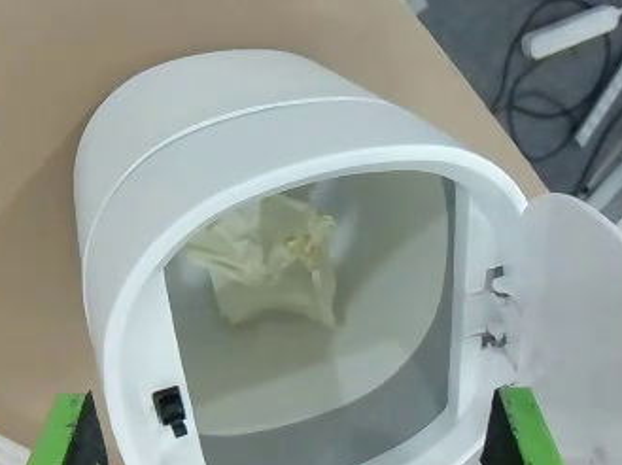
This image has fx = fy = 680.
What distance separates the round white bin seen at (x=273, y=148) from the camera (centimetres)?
16.5 cm
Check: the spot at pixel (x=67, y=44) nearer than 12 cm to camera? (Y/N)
N
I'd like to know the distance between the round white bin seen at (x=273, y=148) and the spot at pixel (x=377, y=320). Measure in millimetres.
140 mm
